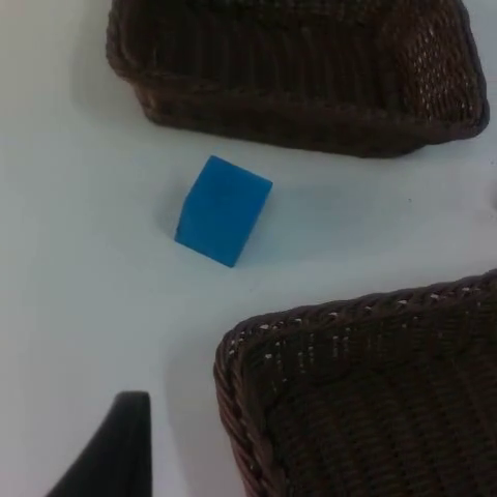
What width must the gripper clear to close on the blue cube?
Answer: approx. 4.9 cm
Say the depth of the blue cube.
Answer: approx. 42.6 cm
